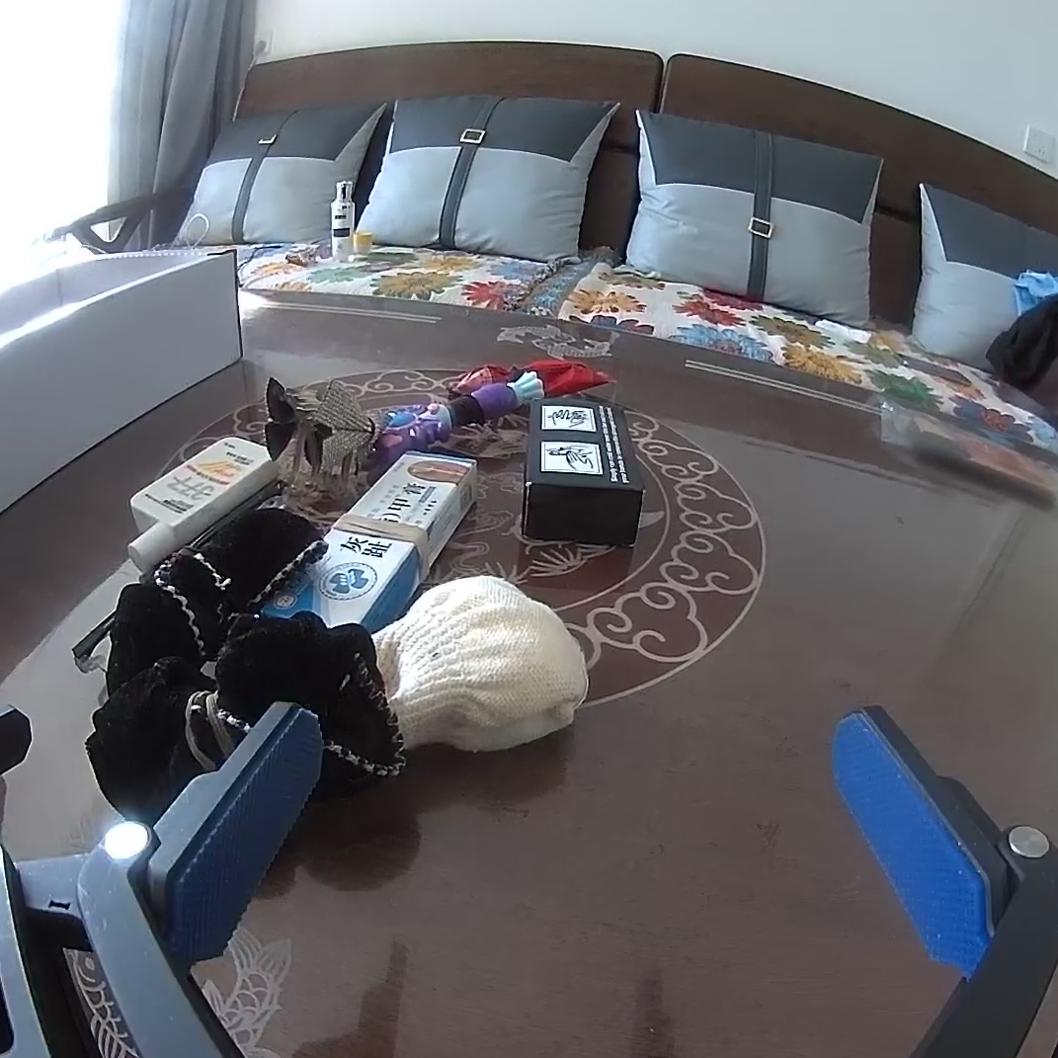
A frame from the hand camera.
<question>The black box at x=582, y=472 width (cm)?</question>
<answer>Approximately 5.8 centimeters.</answer>
